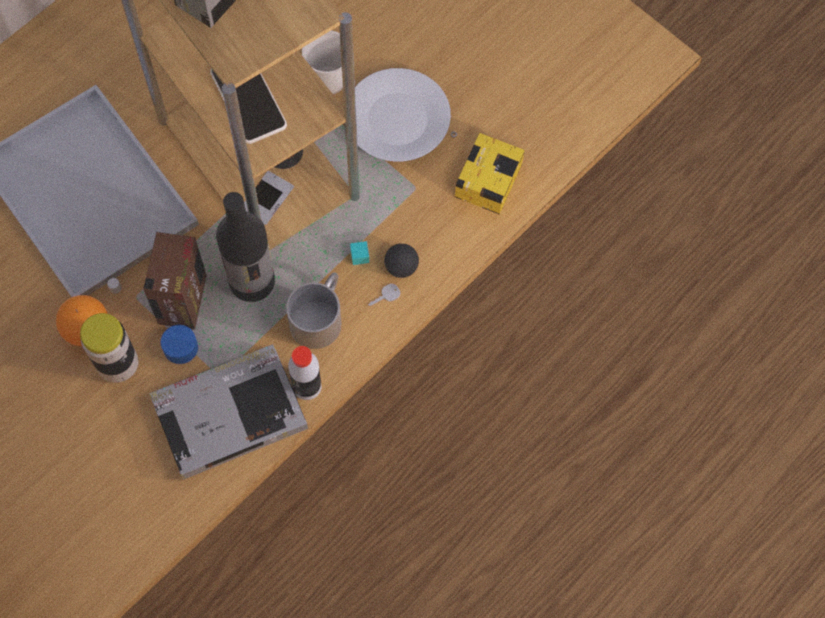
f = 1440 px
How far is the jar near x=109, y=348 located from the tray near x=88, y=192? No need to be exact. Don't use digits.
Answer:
thirty-seven centimetres
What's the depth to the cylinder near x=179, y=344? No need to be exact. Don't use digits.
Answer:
two hundred twenty-eight centimetres
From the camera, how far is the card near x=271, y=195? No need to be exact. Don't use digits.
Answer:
two hundred forty-one centimetres
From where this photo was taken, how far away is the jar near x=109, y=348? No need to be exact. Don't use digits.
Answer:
two hundred sixteen centimetres
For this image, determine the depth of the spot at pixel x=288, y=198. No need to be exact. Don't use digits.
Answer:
two hundred forty-one centimetres
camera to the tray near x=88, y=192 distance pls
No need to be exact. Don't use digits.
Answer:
two hundred forty-one centimetres
